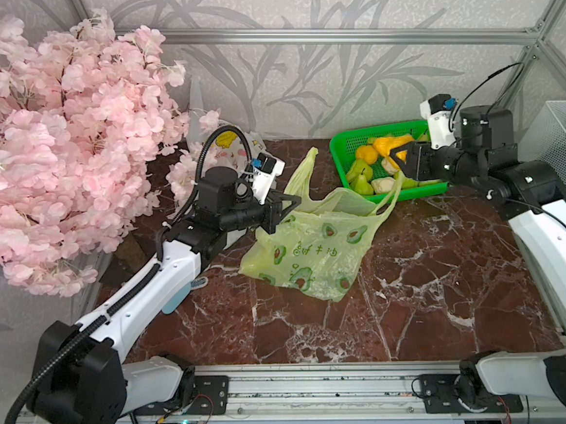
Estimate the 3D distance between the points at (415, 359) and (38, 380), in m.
0.713
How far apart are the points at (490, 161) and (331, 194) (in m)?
0.419
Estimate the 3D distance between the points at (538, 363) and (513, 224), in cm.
20.4
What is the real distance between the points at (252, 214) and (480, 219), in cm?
71.3
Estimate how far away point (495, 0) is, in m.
0.913
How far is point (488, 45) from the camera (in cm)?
100.9
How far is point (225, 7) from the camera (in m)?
0.924
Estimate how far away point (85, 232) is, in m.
0.610
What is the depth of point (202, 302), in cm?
88.2
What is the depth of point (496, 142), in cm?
49.9
